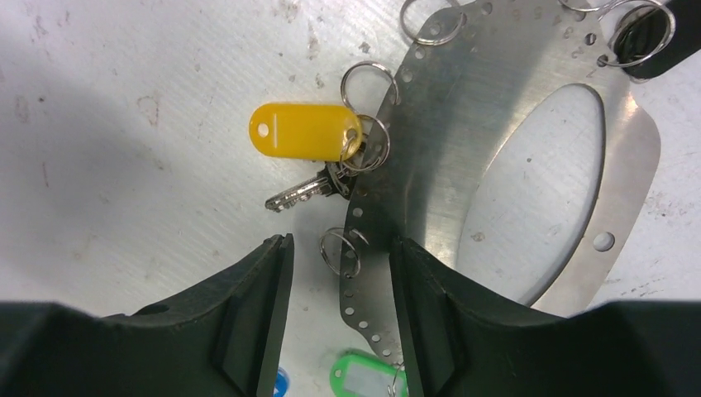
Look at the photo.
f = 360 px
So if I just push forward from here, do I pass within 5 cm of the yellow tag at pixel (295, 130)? yep
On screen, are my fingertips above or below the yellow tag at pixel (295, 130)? below
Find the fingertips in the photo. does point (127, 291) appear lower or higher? lower
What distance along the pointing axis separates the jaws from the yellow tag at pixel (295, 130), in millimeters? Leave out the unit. 33
